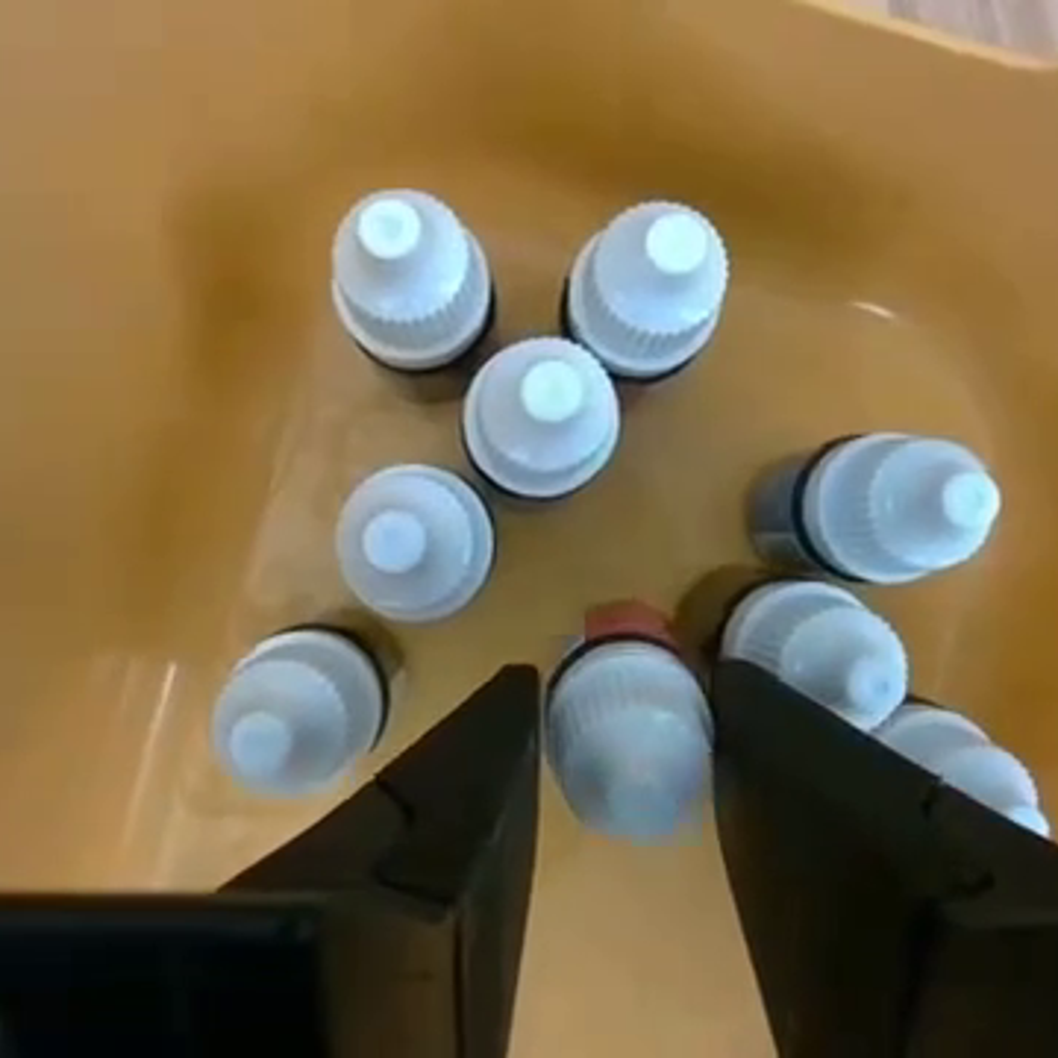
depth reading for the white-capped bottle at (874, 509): 11 cm.
